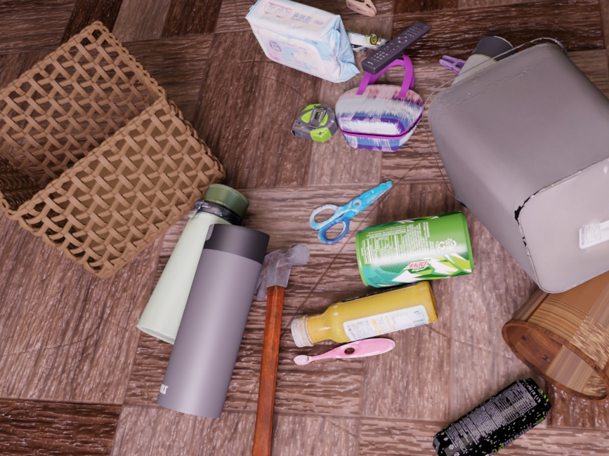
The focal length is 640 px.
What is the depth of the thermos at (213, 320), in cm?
84.1
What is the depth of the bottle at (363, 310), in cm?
83.2
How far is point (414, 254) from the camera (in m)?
0.801
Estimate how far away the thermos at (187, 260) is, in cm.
91.3
